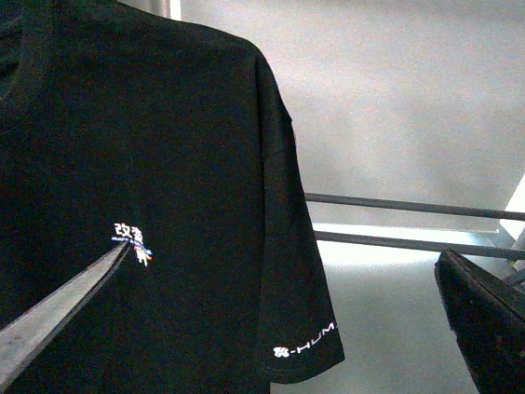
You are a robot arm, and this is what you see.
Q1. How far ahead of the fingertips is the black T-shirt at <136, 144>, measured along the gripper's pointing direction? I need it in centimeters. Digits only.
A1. 17.4

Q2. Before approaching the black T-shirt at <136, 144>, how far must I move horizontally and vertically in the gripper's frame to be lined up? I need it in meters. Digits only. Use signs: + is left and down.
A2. 0.092, 0.043

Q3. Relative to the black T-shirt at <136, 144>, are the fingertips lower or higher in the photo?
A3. lower

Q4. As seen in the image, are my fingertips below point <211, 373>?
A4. no

